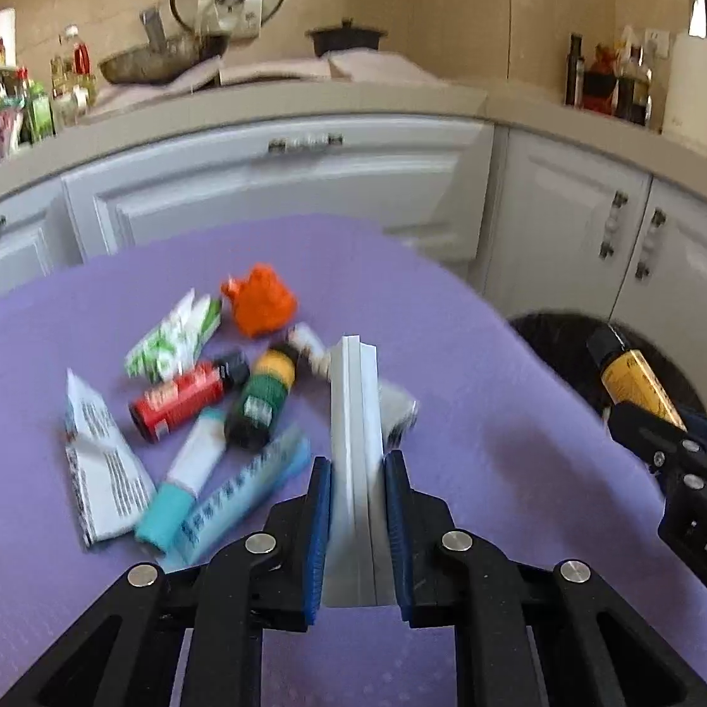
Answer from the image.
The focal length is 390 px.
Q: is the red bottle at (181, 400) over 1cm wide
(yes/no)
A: yes
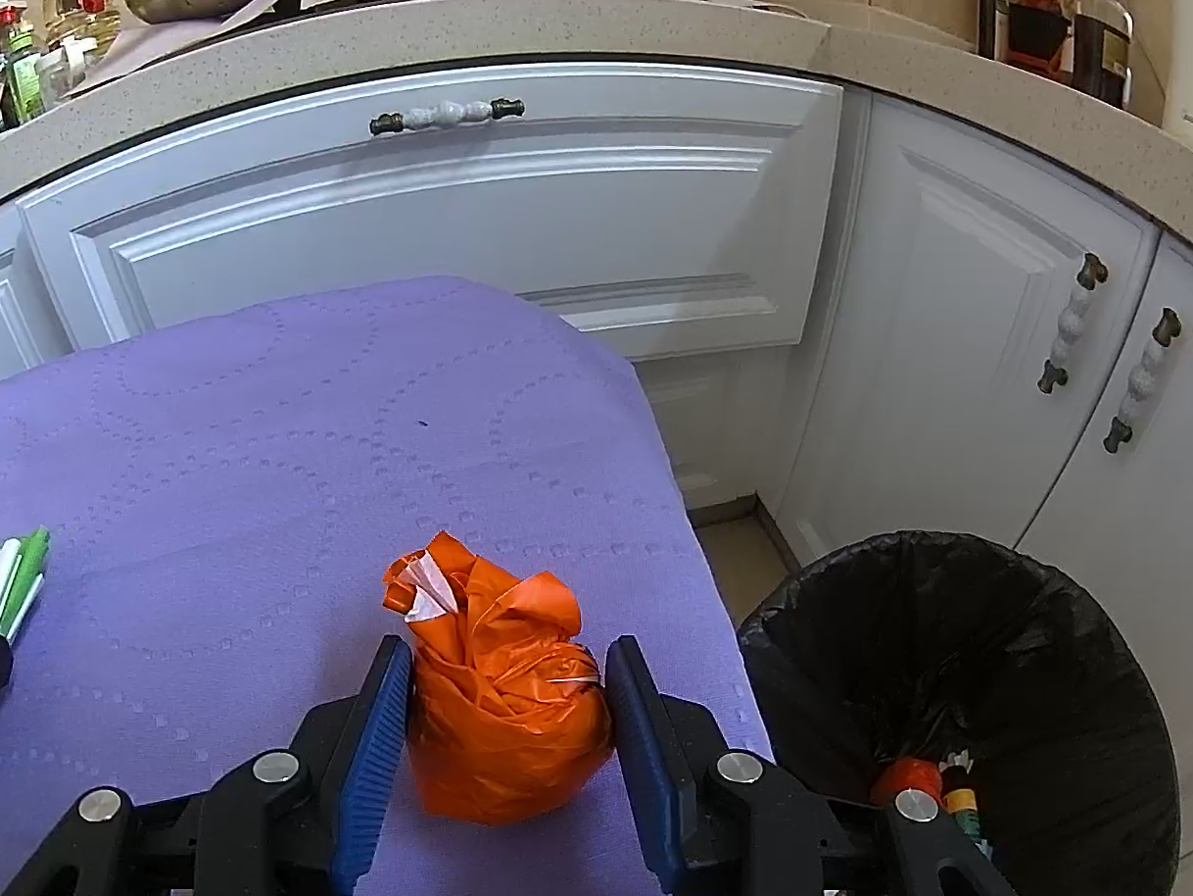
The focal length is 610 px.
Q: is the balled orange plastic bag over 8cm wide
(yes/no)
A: no
